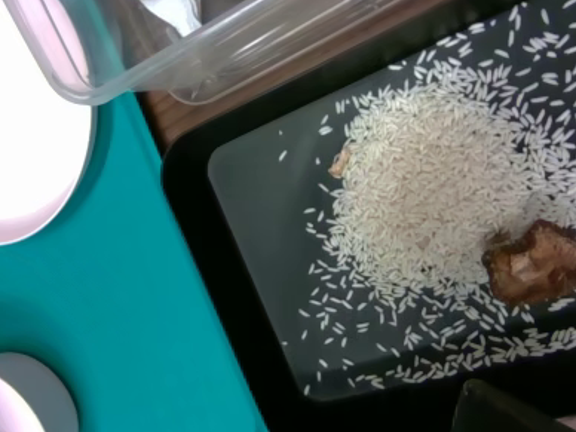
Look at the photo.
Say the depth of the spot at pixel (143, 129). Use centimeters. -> 27.7cm.
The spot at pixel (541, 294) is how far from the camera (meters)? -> 0.241m.
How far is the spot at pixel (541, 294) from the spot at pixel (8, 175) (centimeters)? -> 32.2cm.
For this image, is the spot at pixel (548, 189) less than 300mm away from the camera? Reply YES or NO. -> YES.
